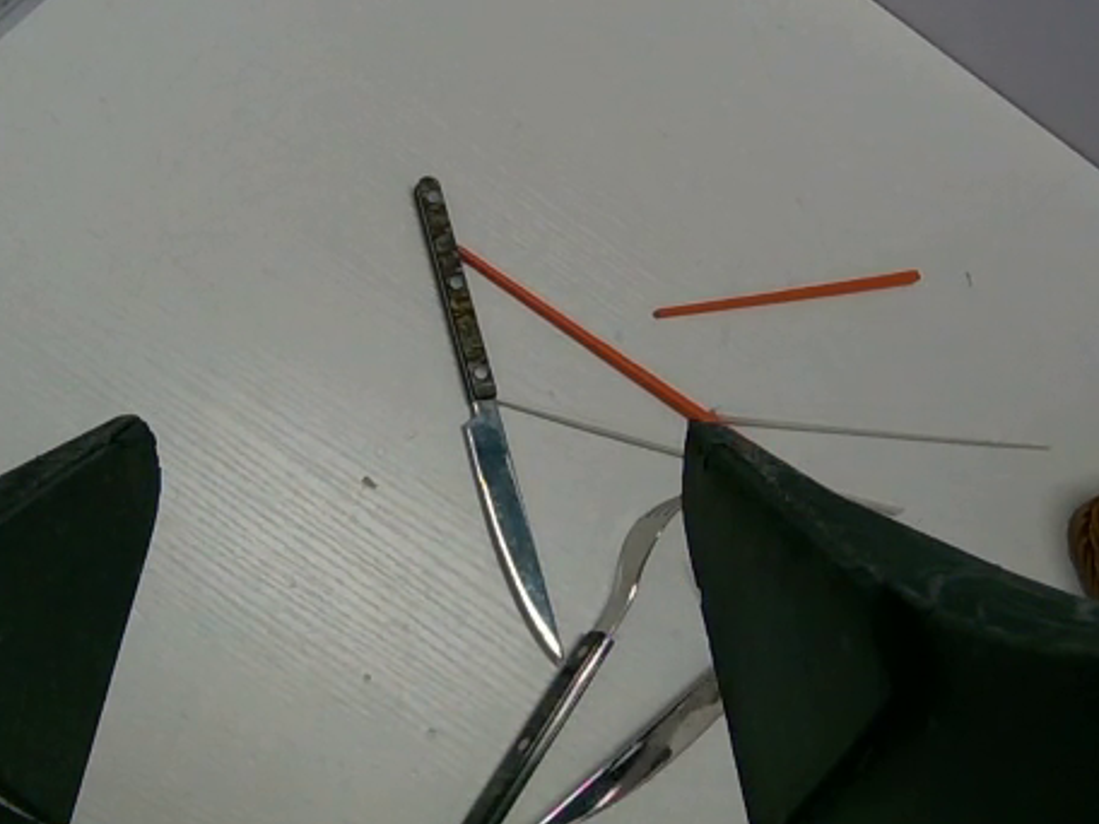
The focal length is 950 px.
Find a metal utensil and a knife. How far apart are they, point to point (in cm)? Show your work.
Metal utensil: pixel (555, 704), depth: about 39.8 cm
Knife: pixel (492, 463), depth: about 43.0 cm
Difference across the image: about 10.1 cm
Depth difference = 43.0 - 39.8 = 3.2 cm
Straight-line distance = sqrt(difference across the image^2 + depth difference^2) = sqrt(10.1^2 + 3.2^2) = 10.6 cm
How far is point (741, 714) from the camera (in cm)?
11.8
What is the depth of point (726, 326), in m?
0.505
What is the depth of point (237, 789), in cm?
35.1
